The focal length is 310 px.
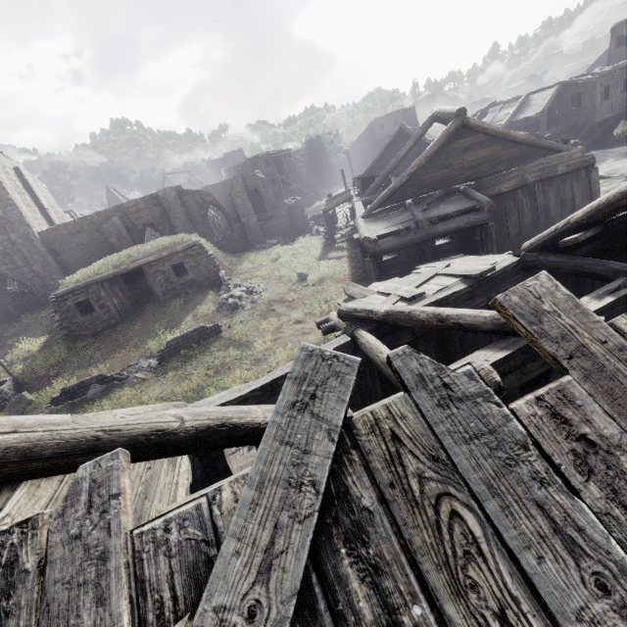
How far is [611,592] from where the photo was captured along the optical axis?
47.1 inches

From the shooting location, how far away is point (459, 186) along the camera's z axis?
13.2m

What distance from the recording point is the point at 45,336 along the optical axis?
19250mm

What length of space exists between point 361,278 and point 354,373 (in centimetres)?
1499

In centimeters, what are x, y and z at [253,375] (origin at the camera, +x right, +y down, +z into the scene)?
(-232, 240, 1209)

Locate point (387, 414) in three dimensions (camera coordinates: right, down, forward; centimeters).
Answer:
(39, 54, 167)

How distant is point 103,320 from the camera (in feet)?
59.6

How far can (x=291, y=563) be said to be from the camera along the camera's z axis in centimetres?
131

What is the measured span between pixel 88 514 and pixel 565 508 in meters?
2.25

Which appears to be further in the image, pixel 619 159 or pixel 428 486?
pixel 619 159

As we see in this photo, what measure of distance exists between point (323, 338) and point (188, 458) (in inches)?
320

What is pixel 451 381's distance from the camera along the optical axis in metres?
1.71

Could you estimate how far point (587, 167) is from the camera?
1245 cm

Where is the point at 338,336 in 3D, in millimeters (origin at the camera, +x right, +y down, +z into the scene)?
(618, 570, 7758)

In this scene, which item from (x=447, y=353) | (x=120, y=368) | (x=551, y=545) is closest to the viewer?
(x=551, y=545)

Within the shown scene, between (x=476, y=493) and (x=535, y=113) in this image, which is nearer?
(x=476, y=493)

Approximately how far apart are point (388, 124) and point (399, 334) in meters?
57.8

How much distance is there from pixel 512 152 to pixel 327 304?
9804mm

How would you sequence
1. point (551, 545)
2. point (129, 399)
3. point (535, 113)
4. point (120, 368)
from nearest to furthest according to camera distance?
point (551, 545) < point (129, 399) < point (120, 368) < point (535, 113)

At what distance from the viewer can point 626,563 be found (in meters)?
1.23

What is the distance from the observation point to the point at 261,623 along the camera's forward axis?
122 centimetres

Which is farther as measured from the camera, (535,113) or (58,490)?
(535,113)

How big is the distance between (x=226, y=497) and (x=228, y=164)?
67.9 m
